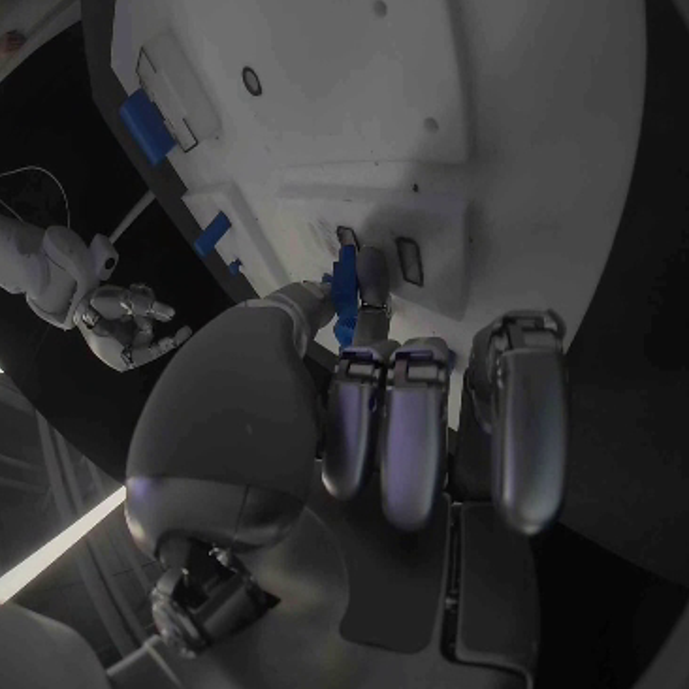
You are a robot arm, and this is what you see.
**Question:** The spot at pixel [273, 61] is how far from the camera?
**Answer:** 7.4 cm

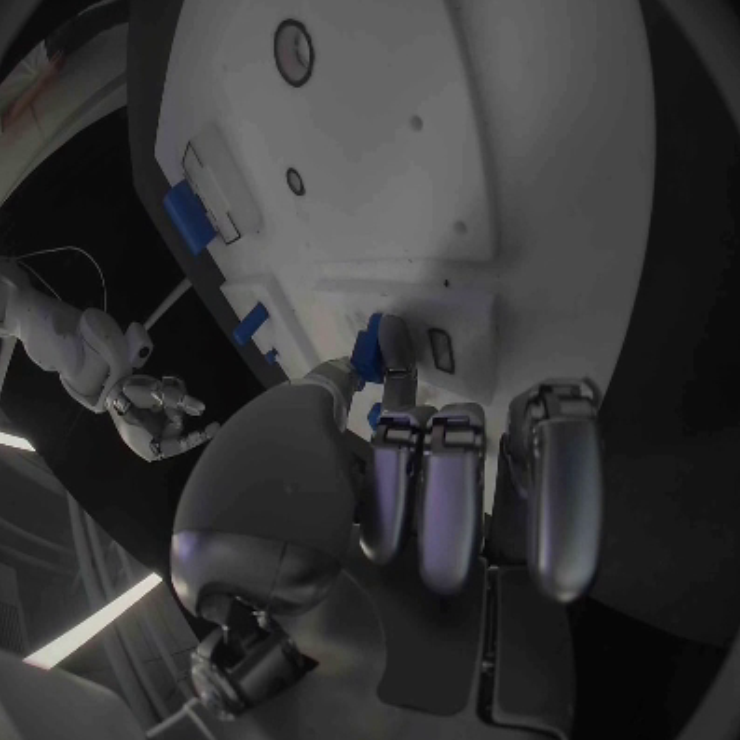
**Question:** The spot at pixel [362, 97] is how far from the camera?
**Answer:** 6.8 cm

